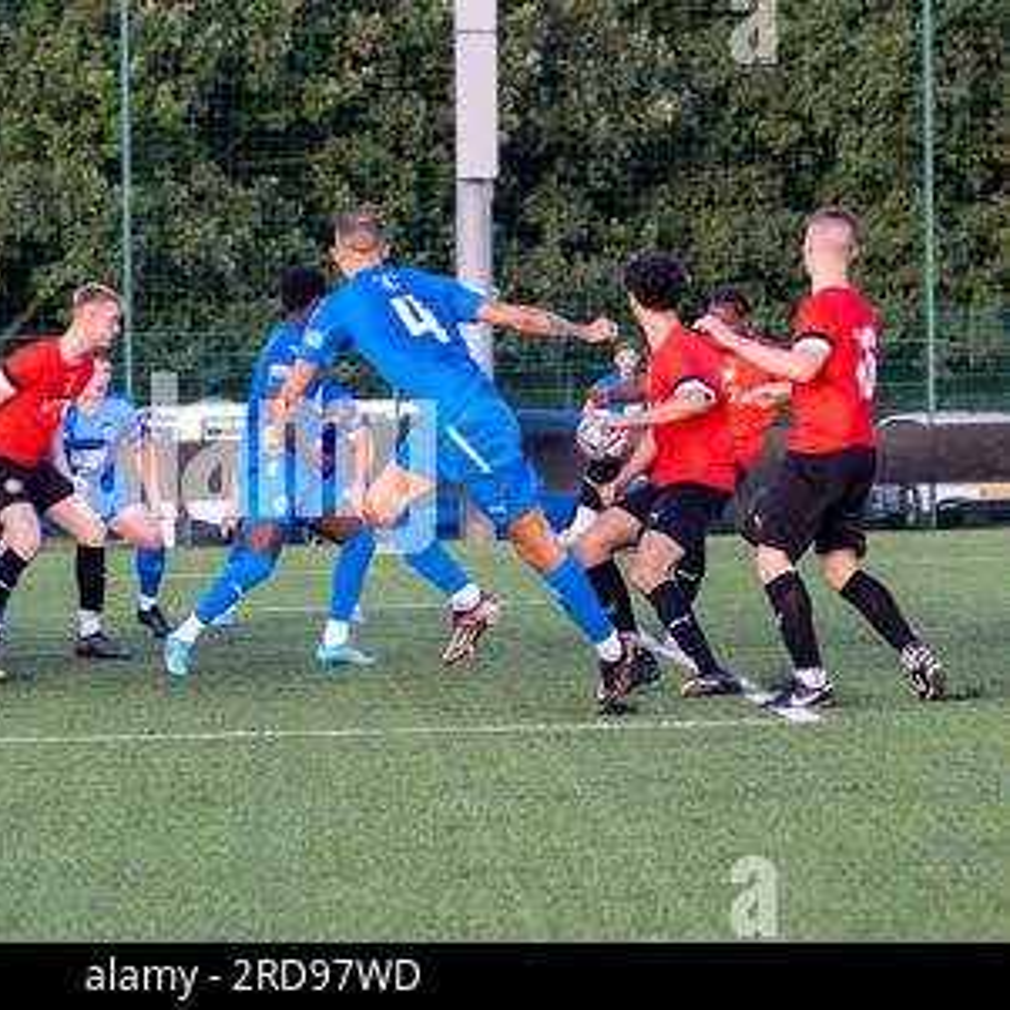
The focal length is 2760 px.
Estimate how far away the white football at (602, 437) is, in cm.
1530.1
